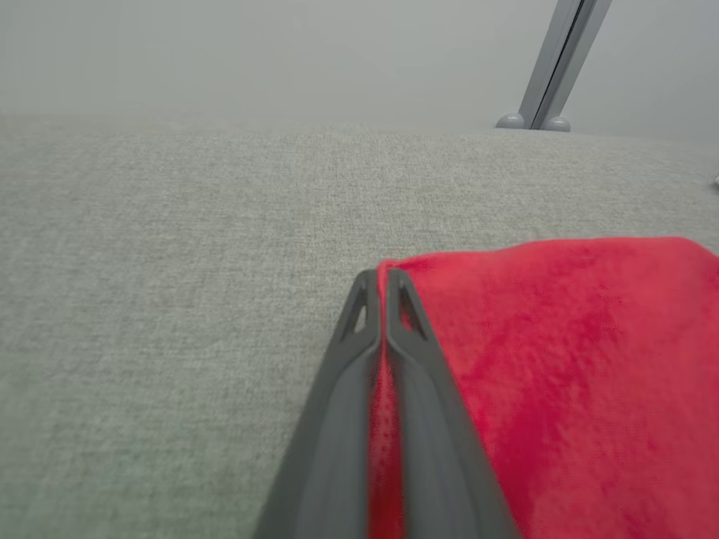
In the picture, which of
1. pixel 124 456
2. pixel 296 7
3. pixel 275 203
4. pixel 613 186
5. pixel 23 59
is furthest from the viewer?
pixel 23 59

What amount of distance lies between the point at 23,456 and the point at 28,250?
83mm

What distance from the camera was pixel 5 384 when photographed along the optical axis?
4.47 inches

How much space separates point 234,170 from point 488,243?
5.01 inches

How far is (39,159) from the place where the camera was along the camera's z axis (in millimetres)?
196

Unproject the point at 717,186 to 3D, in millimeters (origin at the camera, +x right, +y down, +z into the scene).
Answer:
(215, -50, 209)

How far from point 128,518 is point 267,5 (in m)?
0.496

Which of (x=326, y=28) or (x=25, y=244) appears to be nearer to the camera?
(x=25, y=244)

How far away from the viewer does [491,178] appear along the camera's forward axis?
0.199m

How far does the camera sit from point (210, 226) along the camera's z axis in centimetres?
16.3

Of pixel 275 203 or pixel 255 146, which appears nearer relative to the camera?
pixel 275 203

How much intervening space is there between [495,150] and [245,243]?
0.155m

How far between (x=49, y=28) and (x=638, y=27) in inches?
28.08

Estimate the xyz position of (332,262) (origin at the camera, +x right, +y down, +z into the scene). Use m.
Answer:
(-0.010, -0.003, 0.151)

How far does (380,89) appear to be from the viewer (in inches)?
19.72

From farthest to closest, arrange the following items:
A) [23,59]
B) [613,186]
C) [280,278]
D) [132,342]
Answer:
1. [23,59]
2. [613,186]
3. [280,278]
4. [132,342]

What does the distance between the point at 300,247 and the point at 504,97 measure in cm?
47.1

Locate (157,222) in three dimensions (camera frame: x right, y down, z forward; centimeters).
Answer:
(-8.2, -1.9, 16.3)

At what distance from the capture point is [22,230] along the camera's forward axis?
0.518 ft

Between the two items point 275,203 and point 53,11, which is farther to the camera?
point 53,11

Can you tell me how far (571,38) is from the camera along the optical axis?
449 mm

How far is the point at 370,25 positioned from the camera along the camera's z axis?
0.444 meters

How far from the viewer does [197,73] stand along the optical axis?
1.629ft
